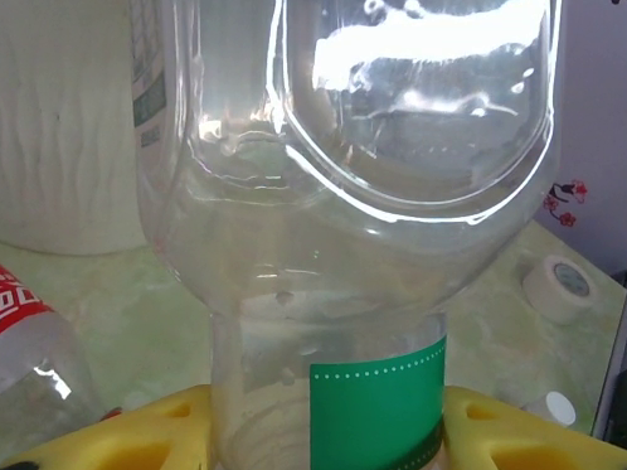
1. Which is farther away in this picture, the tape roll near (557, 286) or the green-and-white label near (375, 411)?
The tape roll
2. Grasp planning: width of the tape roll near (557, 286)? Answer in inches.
2.4 inches
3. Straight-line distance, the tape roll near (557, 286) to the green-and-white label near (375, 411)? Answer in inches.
19.3 inches
